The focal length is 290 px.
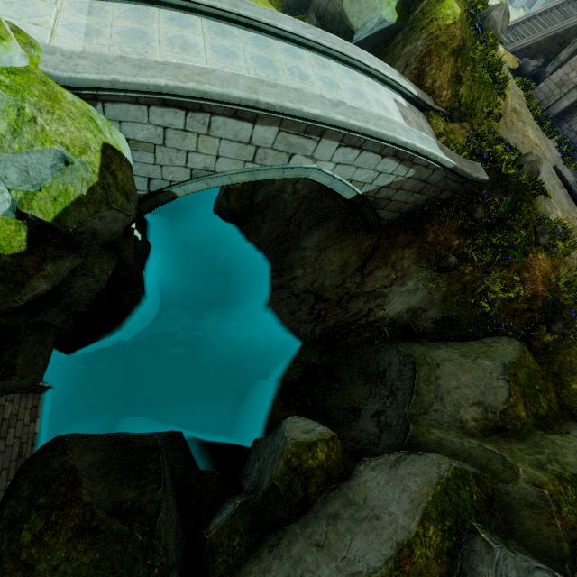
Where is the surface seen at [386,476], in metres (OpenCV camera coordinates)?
(2.14, 4.11, 6.31)

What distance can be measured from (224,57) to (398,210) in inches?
276

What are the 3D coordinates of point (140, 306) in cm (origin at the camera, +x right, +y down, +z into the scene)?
(-578, 69, 1125)

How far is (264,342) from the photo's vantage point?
531 inches

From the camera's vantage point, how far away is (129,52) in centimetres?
566

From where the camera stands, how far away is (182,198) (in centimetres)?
1630

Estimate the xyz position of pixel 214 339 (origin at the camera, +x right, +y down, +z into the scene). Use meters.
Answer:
(-3.49, 2.39, 13.55)

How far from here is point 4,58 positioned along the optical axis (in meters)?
4.11

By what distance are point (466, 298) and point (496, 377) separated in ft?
10.1

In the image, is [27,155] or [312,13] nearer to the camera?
[27,155]

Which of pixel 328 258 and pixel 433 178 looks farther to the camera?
pixel 328 258

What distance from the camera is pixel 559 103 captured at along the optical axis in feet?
49.2

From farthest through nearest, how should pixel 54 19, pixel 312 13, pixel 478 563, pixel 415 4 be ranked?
pixel 312 13 > pixel 415 4 > pixel 54 19 > pixel 478 563

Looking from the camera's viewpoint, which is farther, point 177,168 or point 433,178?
point 433,178

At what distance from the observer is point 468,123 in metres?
10.5

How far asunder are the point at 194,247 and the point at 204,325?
4.24 meters

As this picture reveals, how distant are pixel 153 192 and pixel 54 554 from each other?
7360 mm

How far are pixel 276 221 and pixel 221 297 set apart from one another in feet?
16.0

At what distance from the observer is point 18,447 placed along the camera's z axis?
757cm

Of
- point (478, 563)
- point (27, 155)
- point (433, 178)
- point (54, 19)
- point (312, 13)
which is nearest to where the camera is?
point (27, 155)

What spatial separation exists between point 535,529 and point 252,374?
10.4m

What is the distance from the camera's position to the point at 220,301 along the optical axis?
14875mm

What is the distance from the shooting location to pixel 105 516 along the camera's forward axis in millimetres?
5410
